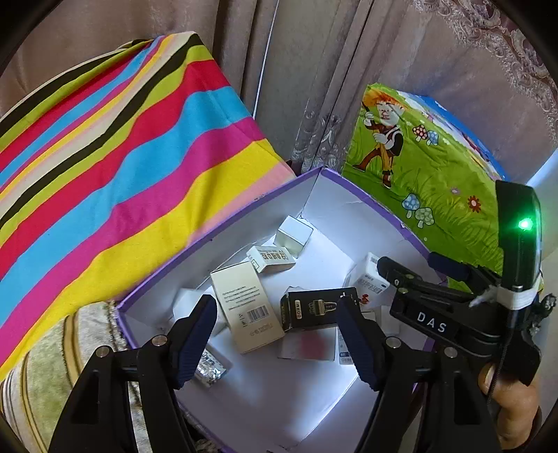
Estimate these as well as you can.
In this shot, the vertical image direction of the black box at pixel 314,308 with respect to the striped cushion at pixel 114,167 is down.
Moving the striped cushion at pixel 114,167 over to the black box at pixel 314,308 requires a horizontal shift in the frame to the right.
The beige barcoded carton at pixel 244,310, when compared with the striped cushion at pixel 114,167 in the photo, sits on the right.
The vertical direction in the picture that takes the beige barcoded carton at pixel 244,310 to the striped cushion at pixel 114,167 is up.
